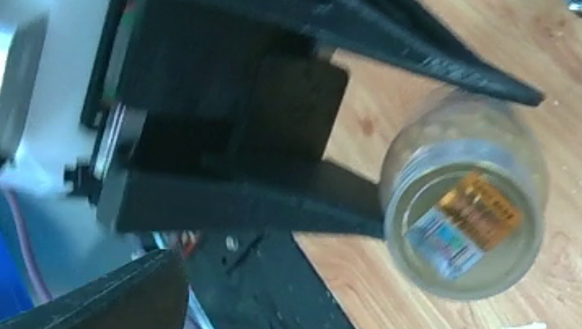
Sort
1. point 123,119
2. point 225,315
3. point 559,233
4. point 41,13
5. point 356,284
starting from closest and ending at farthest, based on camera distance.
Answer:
1. point 41,13
2. point 123,119
3. point 559,233
4. point 356,284
5. point 225,315

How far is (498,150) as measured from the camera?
0.570ft

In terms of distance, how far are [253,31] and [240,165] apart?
4.6 centimetres

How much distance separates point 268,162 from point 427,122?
0.077 metres

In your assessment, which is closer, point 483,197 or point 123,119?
point 483,197

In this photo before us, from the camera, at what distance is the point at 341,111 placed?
0.602 m

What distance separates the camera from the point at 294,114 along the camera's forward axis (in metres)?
0.267

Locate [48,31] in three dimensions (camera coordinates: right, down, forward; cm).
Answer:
(-6.5, -3.6, 20.7)

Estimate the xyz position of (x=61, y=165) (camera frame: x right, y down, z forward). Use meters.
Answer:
(-0.068, 0.000, 0.228)

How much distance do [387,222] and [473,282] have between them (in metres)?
0.027

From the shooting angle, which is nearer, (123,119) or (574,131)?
(123,119)

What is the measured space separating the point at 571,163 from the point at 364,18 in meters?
0.304

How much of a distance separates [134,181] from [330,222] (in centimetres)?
6.3

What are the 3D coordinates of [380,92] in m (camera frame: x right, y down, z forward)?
(0.075, -0.060, 0.579)

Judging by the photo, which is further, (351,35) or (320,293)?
(320,293)

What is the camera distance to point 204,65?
0.230 m

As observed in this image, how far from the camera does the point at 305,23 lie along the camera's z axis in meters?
0.214

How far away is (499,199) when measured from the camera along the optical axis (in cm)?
16.7

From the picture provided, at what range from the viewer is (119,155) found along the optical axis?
229mm

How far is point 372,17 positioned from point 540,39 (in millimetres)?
320

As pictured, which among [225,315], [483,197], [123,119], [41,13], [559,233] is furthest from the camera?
[225,315]

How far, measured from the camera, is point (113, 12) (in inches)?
8.47

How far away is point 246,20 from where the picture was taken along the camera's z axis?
0.767 feet
